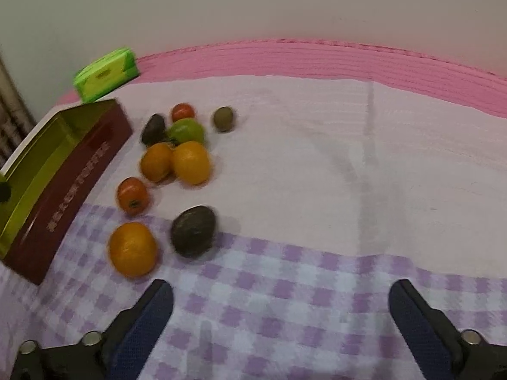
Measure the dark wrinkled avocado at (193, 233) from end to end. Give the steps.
Physical span ≈ 3.4 cm
Endpoints: (193, 207), (193, 257)
Apparent span = 257 - 207 = 50 px
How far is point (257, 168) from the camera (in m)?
0.226
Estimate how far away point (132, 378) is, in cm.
6.4
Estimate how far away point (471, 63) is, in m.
0.336
